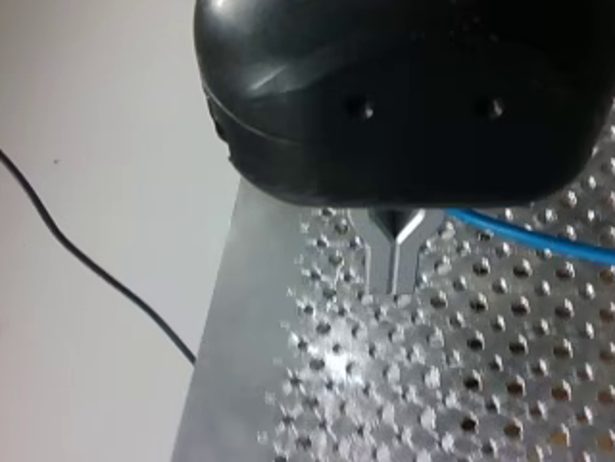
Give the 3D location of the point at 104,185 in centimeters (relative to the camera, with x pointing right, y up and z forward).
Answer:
(-45.2, 10.0, 135.0)

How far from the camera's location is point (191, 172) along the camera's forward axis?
128.8cm

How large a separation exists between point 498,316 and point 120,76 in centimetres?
136.3

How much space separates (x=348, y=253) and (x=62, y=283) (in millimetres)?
970

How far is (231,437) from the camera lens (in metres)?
0.31

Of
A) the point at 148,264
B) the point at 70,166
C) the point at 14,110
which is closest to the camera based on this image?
the point at 148,264

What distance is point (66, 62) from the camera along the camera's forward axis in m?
1.54

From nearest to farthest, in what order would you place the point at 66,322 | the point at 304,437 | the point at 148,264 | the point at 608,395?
the point at 608,395 → the point at 304,437 → the point at 66,322 → the point at 148,264

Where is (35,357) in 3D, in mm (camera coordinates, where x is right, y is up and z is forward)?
(-509, -237, 1132)

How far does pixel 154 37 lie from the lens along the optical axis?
147.3 centimetres

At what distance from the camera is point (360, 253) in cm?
32.6

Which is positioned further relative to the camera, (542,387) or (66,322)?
(66,322)

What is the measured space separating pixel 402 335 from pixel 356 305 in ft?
0.10

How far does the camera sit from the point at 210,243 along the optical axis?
47.53 inches

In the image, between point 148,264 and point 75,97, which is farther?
point 75,97

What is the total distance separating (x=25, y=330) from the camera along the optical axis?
1.16 meters

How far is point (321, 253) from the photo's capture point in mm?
335

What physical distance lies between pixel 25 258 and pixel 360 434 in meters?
1.11

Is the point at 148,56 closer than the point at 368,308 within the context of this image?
No

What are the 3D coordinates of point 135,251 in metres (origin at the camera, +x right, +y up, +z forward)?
(-0.360, -0.043, 1.256)

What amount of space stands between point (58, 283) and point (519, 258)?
3.451 feet

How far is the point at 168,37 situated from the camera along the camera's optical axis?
1.46 metres

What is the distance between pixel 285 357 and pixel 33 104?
142.5cm
